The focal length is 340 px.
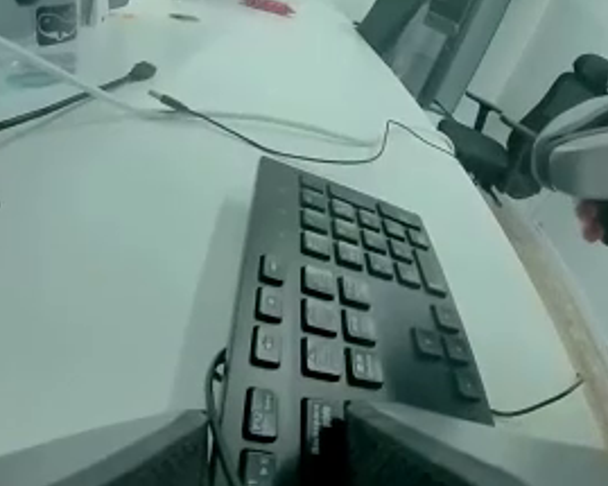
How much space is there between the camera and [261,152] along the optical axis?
278mm

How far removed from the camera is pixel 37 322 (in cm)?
12.0

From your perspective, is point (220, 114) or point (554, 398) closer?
point (554, 398)

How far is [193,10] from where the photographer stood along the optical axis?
0.703 metres

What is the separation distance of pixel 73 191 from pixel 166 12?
0.663 metres

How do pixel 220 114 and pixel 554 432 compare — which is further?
pixel 220 114

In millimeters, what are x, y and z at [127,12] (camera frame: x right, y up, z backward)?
(-343, 465, -550)

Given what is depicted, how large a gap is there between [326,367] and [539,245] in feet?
9.347

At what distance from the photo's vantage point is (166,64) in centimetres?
37.4

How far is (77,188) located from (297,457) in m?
0.191

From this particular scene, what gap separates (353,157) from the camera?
1.070 feet

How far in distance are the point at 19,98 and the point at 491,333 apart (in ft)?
1.386

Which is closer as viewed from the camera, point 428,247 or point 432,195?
point 428,247

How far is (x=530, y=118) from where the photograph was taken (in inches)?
64.42

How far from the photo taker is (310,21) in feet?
3.457

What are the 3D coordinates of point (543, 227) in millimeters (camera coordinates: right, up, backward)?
(1845, 120, -2370)

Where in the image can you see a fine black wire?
(220, 450)

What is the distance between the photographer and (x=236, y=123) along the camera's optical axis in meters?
0.307
